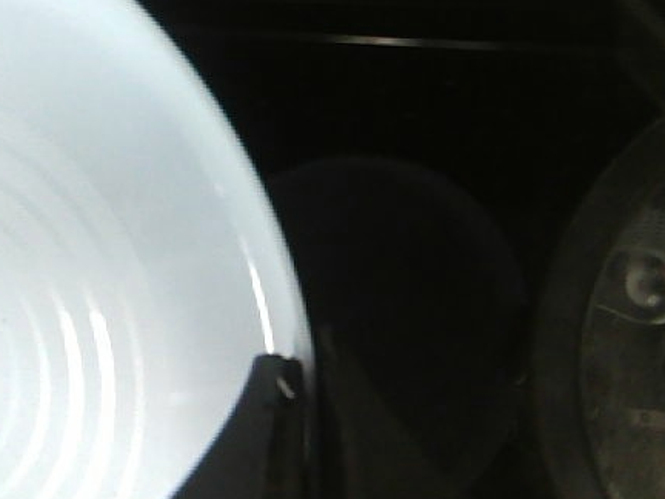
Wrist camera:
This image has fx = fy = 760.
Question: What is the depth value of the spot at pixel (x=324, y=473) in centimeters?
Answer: 9.6 centimeters

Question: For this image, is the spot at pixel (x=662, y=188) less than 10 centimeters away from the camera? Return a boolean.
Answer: false

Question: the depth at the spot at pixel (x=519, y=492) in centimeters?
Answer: 22.0 centimeters

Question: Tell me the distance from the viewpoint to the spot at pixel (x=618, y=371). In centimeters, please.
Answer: 19.8 centimeters

